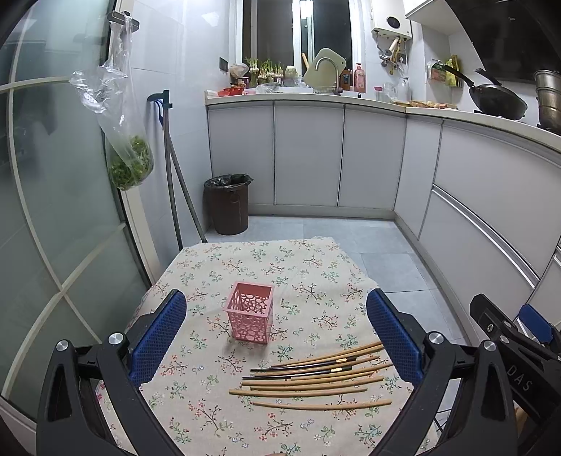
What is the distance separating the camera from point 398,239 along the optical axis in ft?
4.03

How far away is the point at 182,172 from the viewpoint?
0.97m

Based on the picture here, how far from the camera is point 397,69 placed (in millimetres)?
1308

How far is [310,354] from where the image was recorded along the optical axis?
1.229 ft

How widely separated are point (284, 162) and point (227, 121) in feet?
1.41

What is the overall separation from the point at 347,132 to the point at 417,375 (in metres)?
1.32

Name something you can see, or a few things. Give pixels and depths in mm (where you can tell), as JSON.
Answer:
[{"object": "pink basket", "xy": [249, 311]}, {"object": "tabletop", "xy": [241, 261], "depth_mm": 621}]

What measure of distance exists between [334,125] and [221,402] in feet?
4.32

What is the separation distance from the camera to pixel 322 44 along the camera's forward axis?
1429mm

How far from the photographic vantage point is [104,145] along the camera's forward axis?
0.37 meters

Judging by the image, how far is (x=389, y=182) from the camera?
1.29 meters

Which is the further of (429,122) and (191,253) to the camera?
(429,122)

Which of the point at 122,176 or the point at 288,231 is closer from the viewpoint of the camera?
the point at 122,176

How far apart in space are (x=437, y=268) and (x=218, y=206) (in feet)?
3.86

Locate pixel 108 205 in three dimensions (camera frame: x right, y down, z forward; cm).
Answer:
(-40.6, -5.5, 40.9)

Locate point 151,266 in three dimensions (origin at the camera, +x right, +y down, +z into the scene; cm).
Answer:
(-38.1, 11.4, 57.3)

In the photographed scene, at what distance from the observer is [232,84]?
4.987ft

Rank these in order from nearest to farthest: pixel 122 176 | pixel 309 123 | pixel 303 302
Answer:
pixel 122 176 < pixel 303 302 < pixel 309 123
